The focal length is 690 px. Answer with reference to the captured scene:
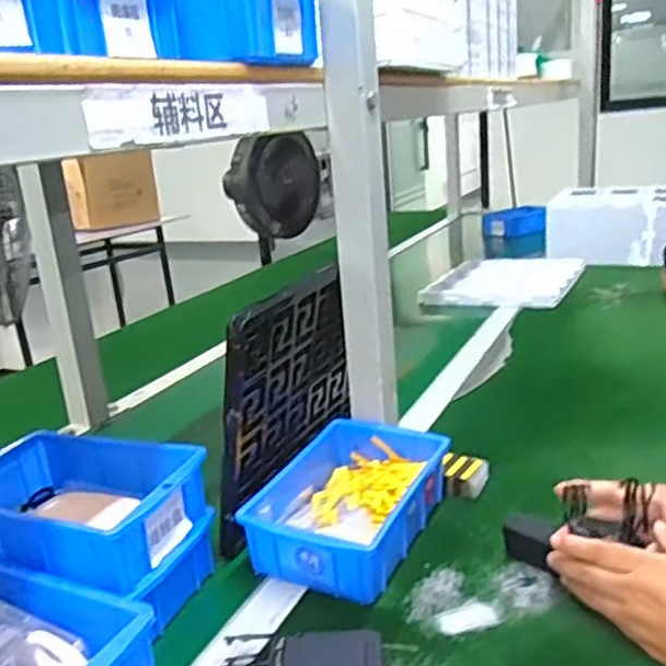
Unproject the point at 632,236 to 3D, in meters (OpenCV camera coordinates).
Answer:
(0.716, -0.232, 1.644)

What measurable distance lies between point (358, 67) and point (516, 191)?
228.9 centimetres

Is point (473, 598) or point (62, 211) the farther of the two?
point (62, 211)

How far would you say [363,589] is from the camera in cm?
57.1

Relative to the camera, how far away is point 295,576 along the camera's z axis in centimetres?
59.7

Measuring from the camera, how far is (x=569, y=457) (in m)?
0.789

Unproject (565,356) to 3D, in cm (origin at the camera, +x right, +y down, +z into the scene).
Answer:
(36.0, 3.6, 106.4)

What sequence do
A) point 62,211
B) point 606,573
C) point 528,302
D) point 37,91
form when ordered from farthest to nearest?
point 528,302
point 62,211
point 606,573
point 37,91

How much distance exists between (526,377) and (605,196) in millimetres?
1066

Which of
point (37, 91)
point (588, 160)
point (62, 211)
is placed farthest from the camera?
point (588, 160)

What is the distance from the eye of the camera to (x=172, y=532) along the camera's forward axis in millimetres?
567

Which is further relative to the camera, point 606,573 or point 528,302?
point 528,302

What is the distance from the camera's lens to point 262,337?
0.613 metres

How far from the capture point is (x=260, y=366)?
0.615m

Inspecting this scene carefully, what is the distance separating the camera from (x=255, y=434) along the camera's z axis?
0.637m

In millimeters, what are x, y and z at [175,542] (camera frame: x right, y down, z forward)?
(-130, 174, 568)

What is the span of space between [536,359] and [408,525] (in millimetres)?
525

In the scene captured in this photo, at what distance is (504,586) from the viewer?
0.582 metres

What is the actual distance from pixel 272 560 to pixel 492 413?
0.424 m

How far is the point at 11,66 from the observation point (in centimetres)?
35.0

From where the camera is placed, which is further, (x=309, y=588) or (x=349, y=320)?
(x=349, y=320)

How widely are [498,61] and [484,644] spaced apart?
113.7 centimetres

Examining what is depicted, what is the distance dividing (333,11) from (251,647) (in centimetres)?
55.1
